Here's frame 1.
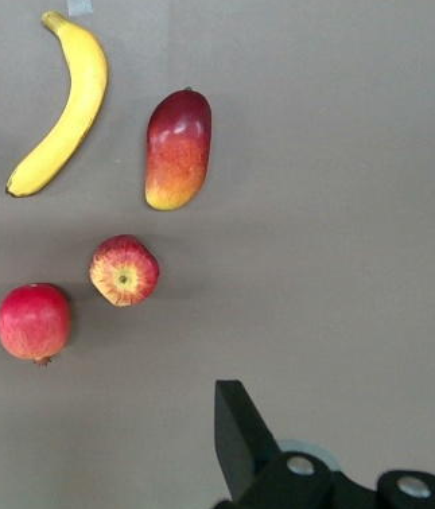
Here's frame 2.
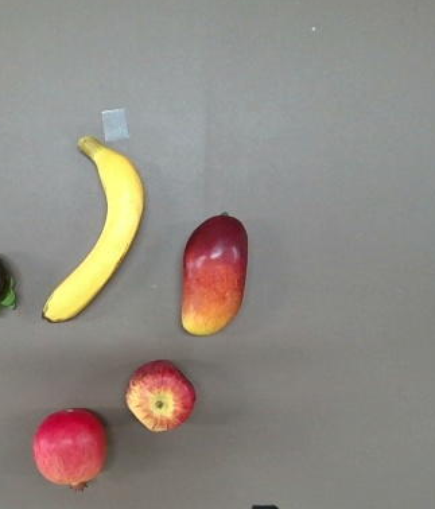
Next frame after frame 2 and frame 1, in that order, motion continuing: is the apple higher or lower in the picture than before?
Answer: higher
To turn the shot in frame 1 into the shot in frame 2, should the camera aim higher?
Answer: yes
